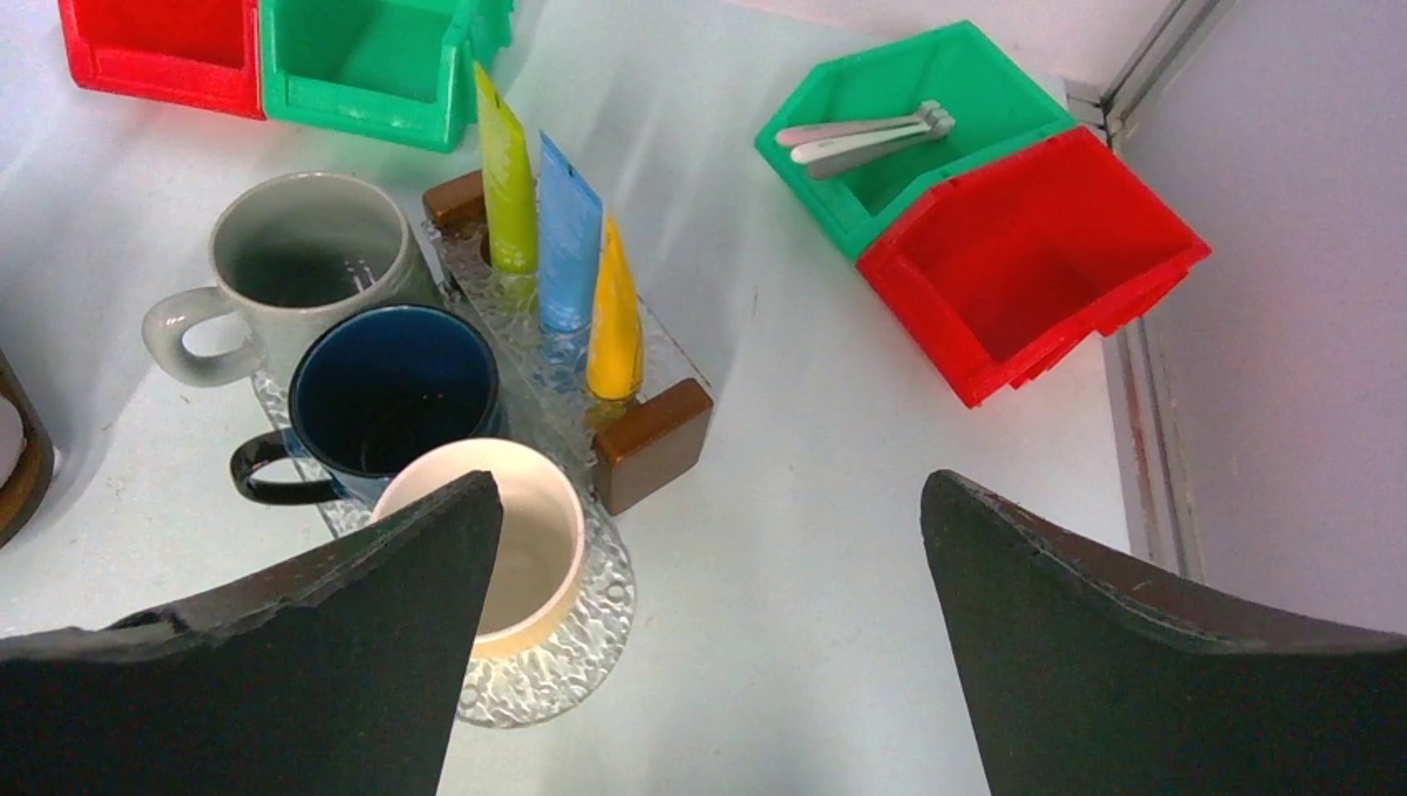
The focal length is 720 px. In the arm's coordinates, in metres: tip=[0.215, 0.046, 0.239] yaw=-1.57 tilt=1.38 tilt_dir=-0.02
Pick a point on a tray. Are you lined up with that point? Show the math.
Tray: at (566, 672)
Spot straight below the gripper: (664, 656)
Error right in the image ≈ -0.048 m
Error up in the image ≈ -0.008 m
Image right, in the arm's axes = (cos(yaw), sin(yaw)) = (cos(-1.57), sin(-1.57)) = (0.001, -1.000)
Image up, in the arm's axes = (-sin(yaw), cos(yaw)) = (1.000, 0.001)
Move = error right · image right + error up · image up = -0.048 · (0.001, -1.000) + (-0.008) · (1.000, 0.001) = (-0.008, 0.048) m
Target = tip + move = (0.215, 0.046) + (-0.008, 0.048) = (0.207, 0.094) m
Length of the move = √((-0.008)² + 0.048²) = 0.049 m
Lined up (within 0.02 m)? 0.049 ≥ 0.02, so no
